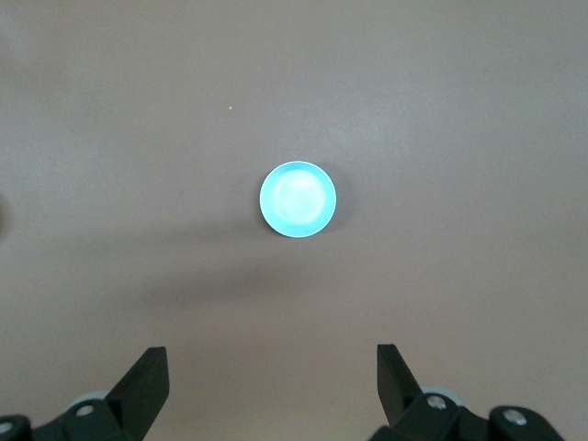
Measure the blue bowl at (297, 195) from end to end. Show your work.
Actual size: about 12.4 cm
Opposite edges: (298, 161), (298, 237)
Apparent size = 237 - 161 = 76 px
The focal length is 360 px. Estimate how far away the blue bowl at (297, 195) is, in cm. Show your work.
Depth = focal length * actual size / apparent size = 360 * 12.4 / 76 = 58.7 cm
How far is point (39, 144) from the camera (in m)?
0.589
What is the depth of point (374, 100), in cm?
57.4
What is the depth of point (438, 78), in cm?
56.8
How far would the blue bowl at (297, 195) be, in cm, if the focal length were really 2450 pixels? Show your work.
Depth = focal length * actual size / apparent size = 2450 * 12.4 / 76 = 399.7 cm
